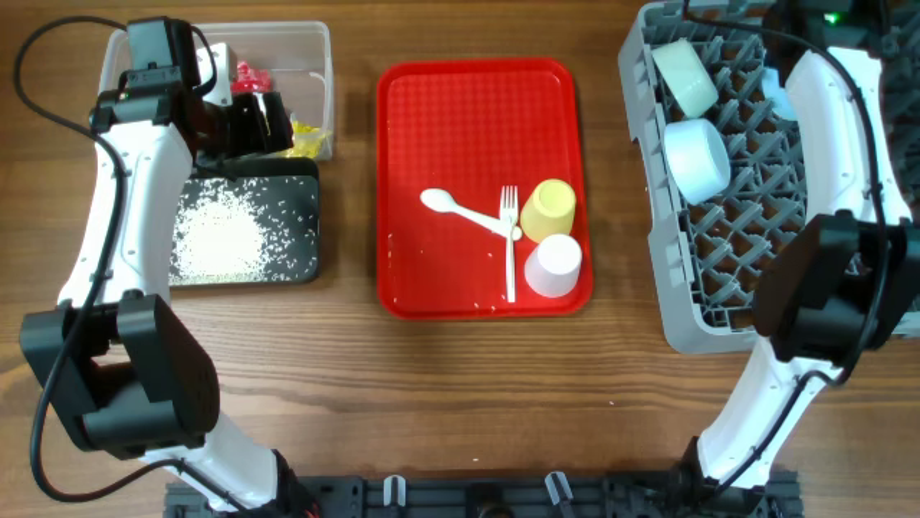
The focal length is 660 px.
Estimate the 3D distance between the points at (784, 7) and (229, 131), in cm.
58.3
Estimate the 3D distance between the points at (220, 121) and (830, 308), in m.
0.597
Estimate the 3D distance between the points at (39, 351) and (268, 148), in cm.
36.5
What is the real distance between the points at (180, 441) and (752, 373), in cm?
49.2
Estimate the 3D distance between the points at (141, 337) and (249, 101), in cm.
37.7
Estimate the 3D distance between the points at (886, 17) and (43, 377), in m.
0.829
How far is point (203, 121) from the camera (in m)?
0.609
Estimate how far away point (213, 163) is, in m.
0.746
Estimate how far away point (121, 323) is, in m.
0.429
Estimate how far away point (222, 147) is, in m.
0.700
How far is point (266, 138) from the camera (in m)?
0.738
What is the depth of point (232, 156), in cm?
74.3
